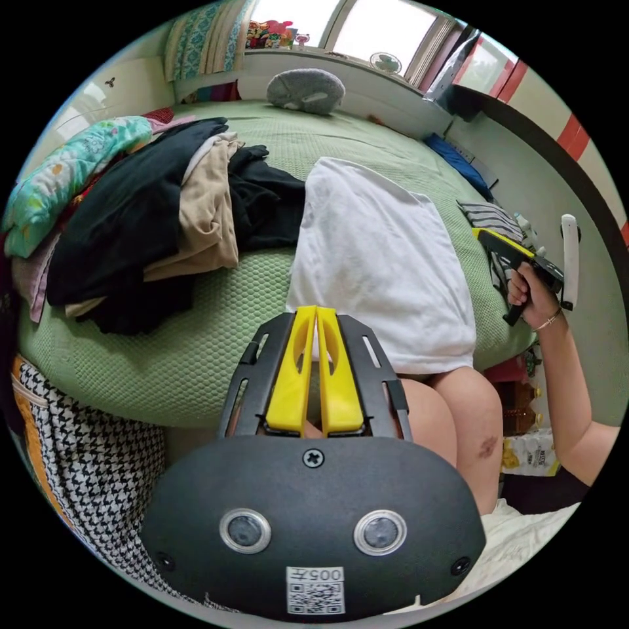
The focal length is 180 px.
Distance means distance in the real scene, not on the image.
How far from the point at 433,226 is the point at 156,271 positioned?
477mm

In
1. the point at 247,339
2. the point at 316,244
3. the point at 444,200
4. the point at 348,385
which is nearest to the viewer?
the point at 348,385

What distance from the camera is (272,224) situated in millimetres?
223

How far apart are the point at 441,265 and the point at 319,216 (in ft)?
0.76

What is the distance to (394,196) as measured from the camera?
31.7 cm

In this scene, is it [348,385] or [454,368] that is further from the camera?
[454,368]

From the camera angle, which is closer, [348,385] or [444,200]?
[348,385]

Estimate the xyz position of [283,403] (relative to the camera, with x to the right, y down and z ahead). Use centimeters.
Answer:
(-1.3, 3.4, 6.8)

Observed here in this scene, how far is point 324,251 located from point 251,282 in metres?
0.10

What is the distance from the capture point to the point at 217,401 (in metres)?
0.17

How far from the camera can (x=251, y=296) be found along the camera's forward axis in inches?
7.85

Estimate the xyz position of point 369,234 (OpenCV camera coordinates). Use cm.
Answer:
(7.7, -12.3, 24.4)

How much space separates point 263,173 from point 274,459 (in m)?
0.34

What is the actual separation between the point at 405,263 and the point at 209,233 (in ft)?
0.84

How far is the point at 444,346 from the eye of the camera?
0.23 metres

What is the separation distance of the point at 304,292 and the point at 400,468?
0.19 metres

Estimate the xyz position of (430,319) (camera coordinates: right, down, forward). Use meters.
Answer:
(0.160, 0.001, 0.231)

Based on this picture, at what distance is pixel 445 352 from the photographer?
22.6cm

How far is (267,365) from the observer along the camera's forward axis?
3.20 inches

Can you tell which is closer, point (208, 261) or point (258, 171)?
point (208, 261)

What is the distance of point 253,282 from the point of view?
0.20 metres

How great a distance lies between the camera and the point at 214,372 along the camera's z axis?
169 mm

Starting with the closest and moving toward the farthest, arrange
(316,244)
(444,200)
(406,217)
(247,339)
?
(247,339) < (316,244) < (406,217) < (444,200)
